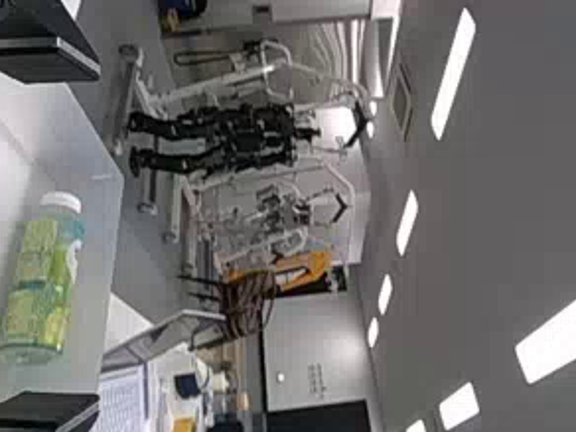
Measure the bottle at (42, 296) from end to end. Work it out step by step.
Actual size: about 18.4 cm
Endpoints: (25, 363), (68, 195)
Size in pixels = sqrt((68 - 25)^2 + (363 - 195)^2) = 173 px
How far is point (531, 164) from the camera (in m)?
2.77
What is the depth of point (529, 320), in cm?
294.0
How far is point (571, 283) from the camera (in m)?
2.50
